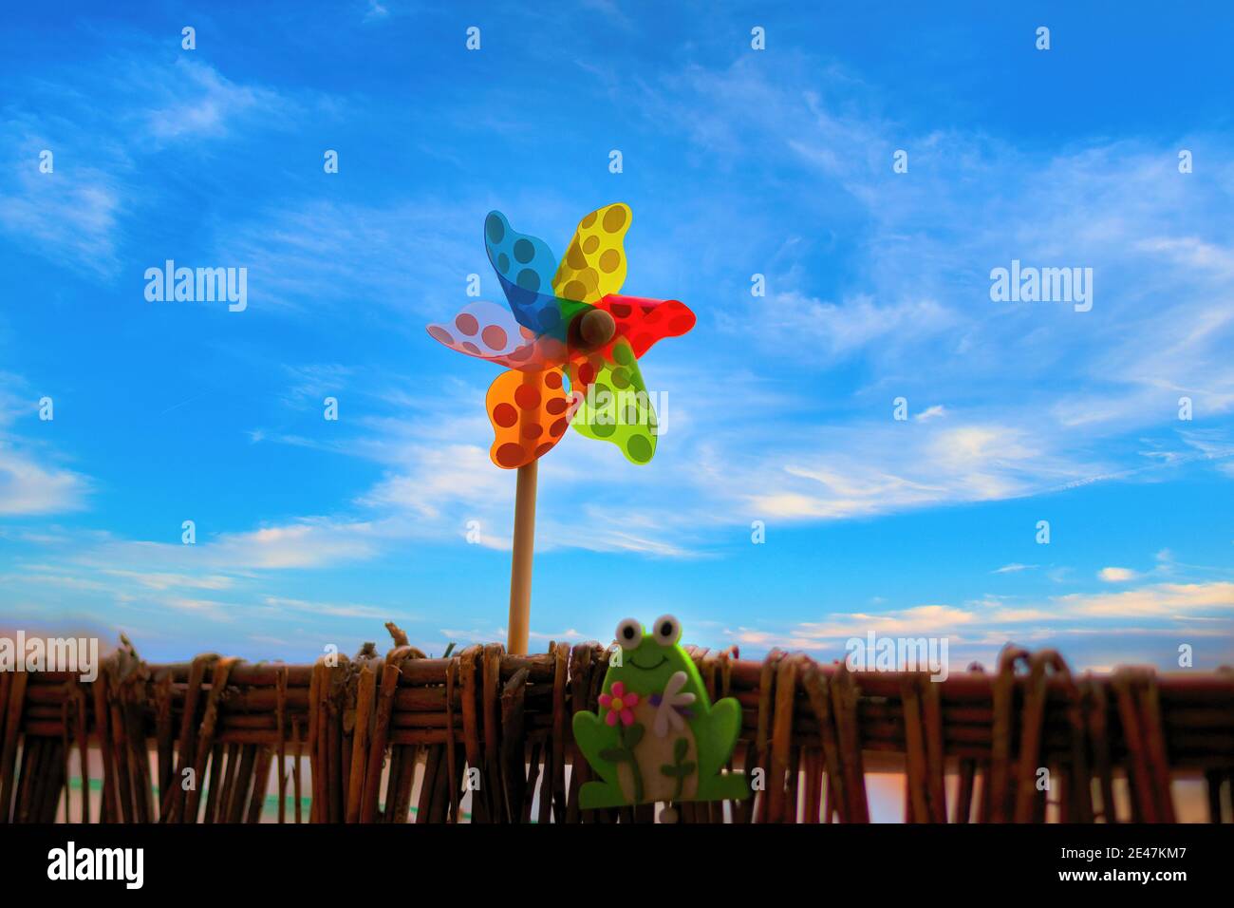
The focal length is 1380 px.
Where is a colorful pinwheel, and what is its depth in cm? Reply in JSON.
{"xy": [558, 354], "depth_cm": 95.2}
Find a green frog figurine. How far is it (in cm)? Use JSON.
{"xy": [658, 727], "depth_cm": 76.5}
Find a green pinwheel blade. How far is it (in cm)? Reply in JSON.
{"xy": [617, 406], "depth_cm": 96.6}
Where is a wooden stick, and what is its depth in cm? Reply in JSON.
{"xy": [523, 561], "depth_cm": 94.0}
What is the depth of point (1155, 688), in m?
0.71
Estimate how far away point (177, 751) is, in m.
0.84
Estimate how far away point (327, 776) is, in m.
0.83
